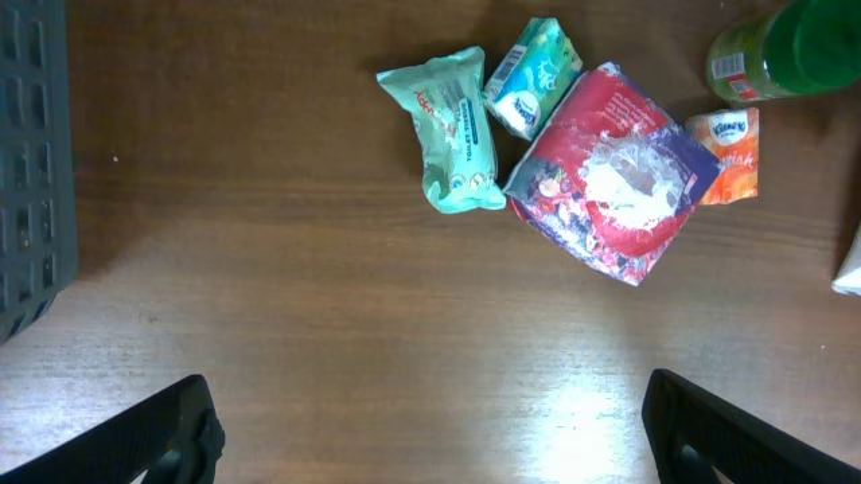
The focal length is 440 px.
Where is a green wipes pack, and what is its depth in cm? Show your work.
Position in the image: (435, 88)
Endpoints: (429, 60), (471, 209)
Size in the image = √((471 - 429)² + (209 - 60)²) = 155 px
Actual size ≈ 11.6 cm
Depth = focal length · actual size / size in the image = 440 · 11.6 / 155 = 32.9 cm
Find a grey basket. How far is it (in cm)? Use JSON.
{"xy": [36, 190], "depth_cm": 27.8}
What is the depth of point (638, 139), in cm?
31.8
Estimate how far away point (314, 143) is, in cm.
34.6
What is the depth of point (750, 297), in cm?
42.6
